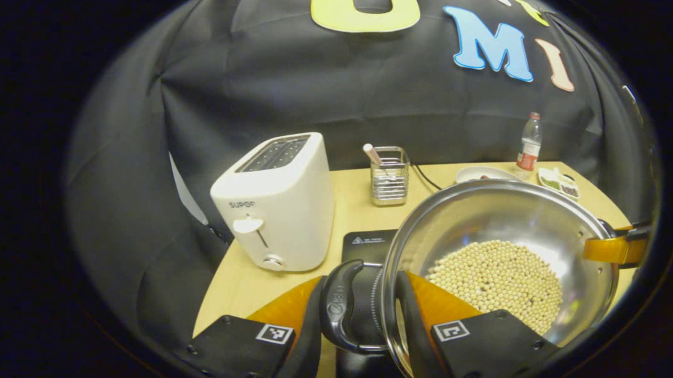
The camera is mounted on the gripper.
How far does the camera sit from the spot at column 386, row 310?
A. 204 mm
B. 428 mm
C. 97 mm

C.

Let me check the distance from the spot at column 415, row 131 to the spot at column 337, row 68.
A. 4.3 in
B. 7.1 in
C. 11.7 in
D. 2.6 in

C.

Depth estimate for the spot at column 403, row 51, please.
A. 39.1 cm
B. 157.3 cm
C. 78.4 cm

A.

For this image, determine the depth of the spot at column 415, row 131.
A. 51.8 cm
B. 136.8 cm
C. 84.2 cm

A.

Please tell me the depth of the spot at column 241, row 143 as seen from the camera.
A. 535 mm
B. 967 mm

A.

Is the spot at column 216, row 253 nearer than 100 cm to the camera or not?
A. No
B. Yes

B.

